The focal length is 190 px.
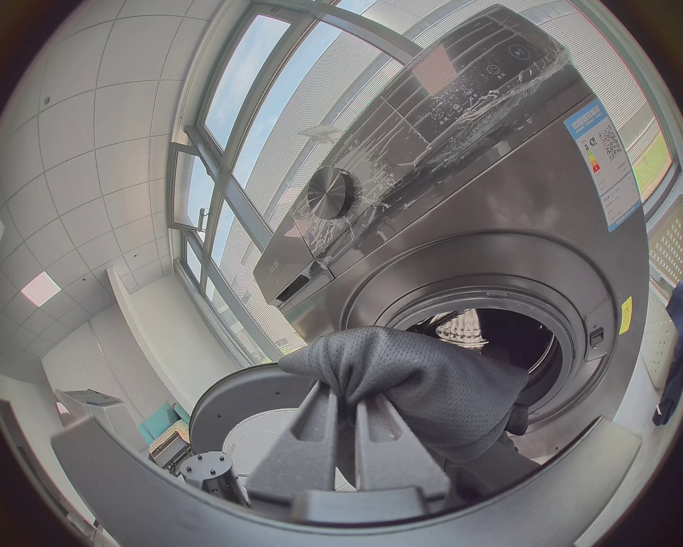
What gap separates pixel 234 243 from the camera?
183.8 cm

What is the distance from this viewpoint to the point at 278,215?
1.359 metres

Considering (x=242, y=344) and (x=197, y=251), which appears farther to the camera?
(x=242, y=344)

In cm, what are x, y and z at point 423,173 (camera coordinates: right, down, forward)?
(7.2, -8.8, 14.4)

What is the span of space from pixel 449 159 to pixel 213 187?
7.162ft

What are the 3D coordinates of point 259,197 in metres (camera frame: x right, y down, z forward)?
(-0.687, -0.627, 1.386)

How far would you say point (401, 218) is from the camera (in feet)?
0.582

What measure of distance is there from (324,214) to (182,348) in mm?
3851

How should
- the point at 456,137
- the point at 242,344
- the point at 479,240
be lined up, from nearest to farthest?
the point at 456,137 → the point at 479,240 → the point at 242,344

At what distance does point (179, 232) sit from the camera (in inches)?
99.29

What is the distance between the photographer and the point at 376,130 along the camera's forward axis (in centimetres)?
15.0

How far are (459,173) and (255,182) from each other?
62.72 inches

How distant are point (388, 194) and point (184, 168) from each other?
2.618 meters

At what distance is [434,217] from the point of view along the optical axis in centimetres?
16.2

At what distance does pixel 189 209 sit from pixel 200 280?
1.422 meters

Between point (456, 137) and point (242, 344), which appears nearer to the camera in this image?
point (456, 137)

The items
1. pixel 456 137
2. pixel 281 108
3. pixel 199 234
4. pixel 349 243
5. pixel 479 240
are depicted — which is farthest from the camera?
pixel 199 234

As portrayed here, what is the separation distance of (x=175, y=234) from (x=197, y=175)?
155.2 centimetres

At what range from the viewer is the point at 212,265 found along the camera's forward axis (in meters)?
2.378

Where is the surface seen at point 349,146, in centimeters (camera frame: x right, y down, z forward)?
(0.7, -13.4, 17.2)

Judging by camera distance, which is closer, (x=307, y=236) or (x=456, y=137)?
(x=456, y=137)

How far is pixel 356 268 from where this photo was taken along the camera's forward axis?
0.775ft

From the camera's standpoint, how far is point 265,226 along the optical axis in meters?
1.431
